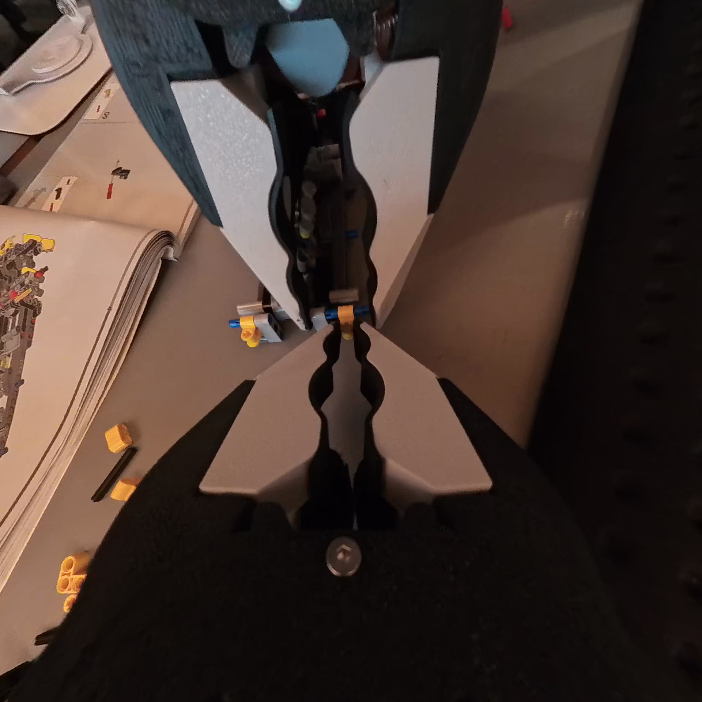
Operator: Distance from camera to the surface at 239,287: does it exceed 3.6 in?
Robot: Yes
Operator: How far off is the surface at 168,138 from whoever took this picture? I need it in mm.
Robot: 87 mm
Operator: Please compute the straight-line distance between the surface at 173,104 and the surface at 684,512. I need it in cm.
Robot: 21.1 cm
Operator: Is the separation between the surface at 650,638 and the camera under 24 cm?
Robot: Yes
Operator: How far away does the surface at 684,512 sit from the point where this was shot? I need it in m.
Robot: 0.105 m
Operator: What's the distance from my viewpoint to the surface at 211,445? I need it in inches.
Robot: 2.9 in
